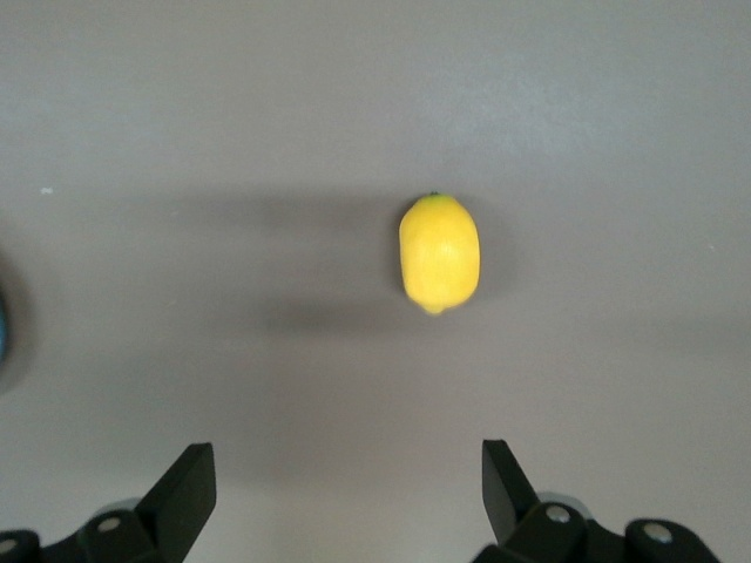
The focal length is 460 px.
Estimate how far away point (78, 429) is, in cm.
46.2
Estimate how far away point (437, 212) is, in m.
0.319
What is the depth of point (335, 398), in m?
0.421
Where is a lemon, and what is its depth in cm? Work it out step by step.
Pixel: (439, 241)
Edge pixels: (436, 193), (443, 311)
Span in the image = √((443 − 436)² + (311 − 193)²) = 118 px
Physical span ≈ 8.6 cm
Distance from the camera = focal length × physical span / span in the image = 460 × 8.6 / 118 = 33.5 cm
